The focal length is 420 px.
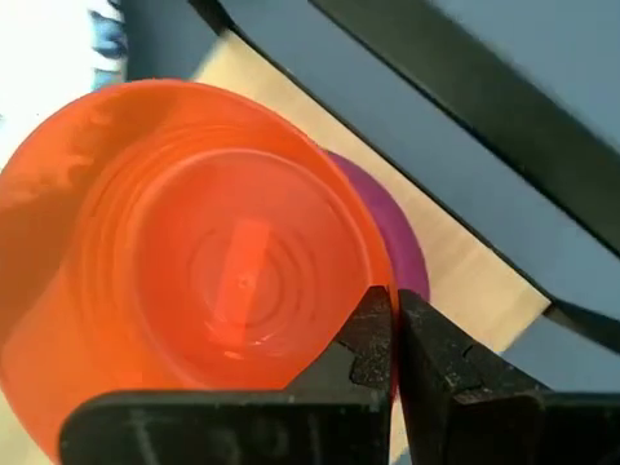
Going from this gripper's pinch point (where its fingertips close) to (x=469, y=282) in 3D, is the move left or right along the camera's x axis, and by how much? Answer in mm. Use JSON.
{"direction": "right", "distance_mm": 49}

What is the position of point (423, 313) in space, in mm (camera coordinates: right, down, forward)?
(24, 17, 85)

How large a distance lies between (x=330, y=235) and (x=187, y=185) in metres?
0.052

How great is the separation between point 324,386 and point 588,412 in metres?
0.035

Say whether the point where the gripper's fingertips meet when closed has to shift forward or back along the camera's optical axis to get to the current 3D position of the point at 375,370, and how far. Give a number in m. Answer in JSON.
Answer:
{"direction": "back", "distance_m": 0.044}

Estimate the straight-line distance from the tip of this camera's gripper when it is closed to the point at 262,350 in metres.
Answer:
0.058

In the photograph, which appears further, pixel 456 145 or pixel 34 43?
pixel 34 43

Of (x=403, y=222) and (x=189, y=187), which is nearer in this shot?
(x=189, y=187)

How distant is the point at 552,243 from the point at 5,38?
354mm

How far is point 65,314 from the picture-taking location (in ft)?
0.458

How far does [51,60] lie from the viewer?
0.276m

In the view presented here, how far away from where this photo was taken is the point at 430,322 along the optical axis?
0.262 feet

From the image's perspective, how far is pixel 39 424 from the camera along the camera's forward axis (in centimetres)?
12.1

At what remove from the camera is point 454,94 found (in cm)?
21.3

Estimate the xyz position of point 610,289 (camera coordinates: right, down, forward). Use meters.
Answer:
(0.154, 0.030, 0.197)

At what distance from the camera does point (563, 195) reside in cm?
20.1

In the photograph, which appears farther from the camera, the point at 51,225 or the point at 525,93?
the point at 525,93

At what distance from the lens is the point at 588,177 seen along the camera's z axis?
0.649ft

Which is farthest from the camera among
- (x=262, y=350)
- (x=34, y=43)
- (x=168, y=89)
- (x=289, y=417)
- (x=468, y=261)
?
(x=34, y=43)

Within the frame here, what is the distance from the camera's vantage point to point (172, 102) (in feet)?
0.401

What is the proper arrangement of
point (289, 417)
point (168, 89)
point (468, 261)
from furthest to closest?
point (468, 261) > point (168, 89) > point (289, 417)

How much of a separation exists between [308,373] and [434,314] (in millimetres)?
34

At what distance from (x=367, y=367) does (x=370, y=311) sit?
0.078 feet

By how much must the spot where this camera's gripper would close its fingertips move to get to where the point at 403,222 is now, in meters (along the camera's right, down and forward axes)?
(0.020, -0.024, 0.074)

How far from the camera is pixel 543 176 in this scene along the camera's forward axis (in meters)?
0.203

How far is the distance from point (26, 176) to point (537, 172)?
0.214 meters

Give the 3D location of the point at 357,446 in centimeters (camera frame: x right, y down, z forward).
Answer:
(0.4, 1.8, 3.4)
